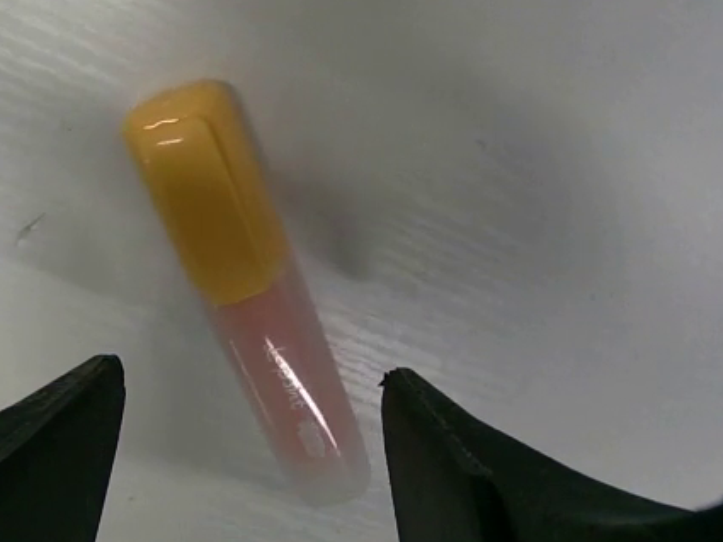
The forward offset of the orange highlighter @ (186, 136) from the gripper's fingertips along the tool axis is 1.1 inches.
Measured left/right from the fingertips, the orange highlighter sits 0.5 inches left.
